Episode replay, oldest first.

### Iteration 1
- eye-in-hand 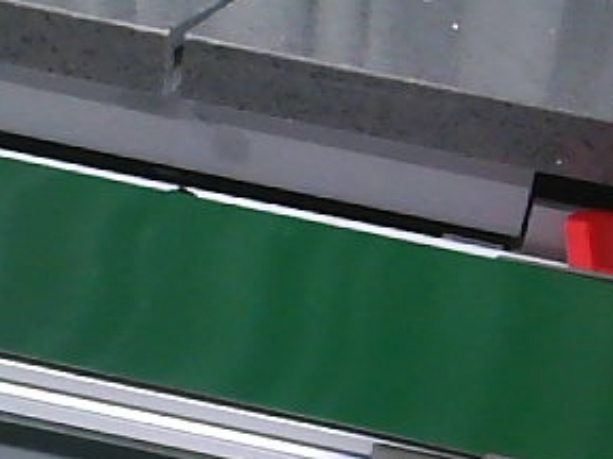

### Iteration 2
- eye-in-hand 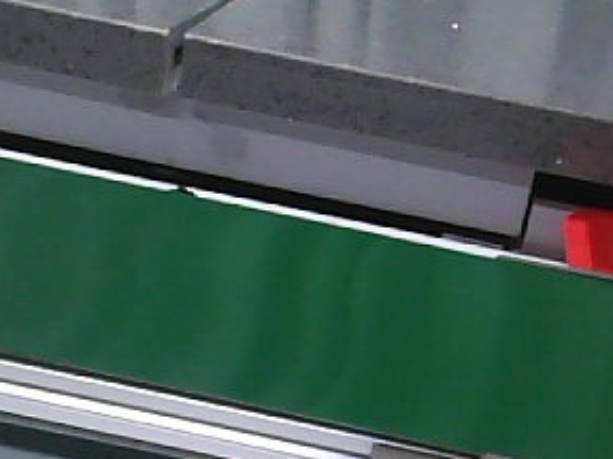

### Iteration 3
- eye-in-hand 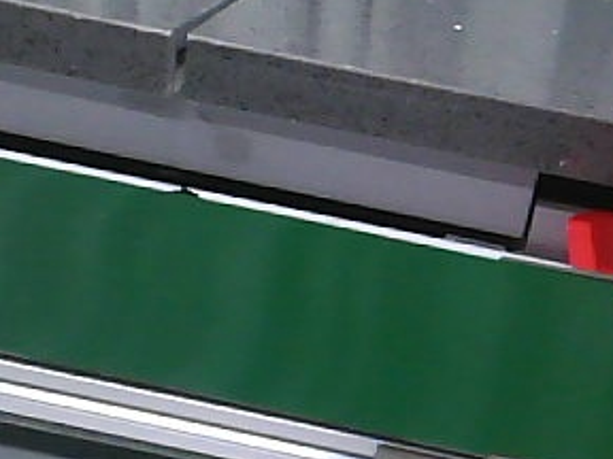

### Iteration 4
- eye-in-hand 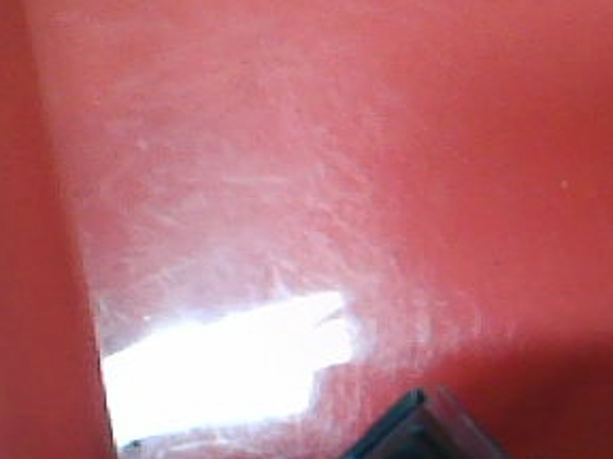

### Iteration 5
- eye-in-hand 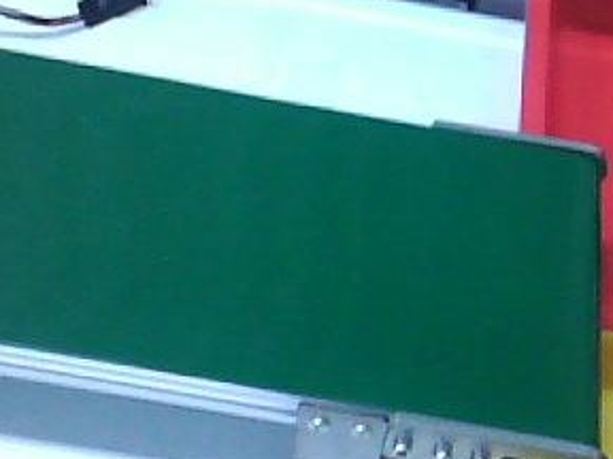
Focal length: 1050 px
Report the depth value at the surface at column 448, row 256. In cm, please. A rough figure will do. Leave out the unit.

42

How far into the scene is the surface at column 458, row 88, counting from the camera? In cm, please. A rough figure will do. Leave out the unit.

58

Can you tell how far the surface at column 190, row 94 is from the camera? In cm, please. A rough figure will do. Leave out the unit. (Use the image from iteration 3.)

64

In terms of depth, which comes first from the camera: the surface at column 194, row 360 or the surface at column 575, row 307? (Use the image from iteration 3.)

surface at column 194, row 360

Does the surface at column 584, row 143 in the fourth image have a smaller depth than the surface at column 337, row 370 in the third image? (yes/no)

yes

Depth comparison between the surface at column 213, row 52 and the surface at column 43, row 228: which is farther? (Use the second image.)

surface at column 213, row 52

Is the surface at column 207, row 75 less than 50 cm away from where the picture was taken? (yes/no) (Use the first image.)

no

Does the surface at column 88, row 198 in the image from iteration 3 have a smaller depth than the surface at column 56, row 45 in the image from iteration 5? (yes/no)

yes

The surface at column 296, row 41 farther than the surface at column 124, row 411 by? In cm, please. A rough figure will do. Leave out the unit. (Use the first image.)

31

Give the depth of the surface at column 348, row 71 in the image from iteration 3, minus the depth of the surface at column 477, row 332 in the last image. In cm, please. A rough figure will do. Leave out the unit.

21

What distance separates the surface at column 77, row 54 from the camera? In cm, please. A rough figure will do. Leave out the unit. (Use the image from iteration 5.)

58

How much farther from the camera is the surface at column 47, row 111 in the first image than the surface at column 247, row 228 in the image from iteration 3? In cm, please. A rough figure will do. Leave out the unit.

22

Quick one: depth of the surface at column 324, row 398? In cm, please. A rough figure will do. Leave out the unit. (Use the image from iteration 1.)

34

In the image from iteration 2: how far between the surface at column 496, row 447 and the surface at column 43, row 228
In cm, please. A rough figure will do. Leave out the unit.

20

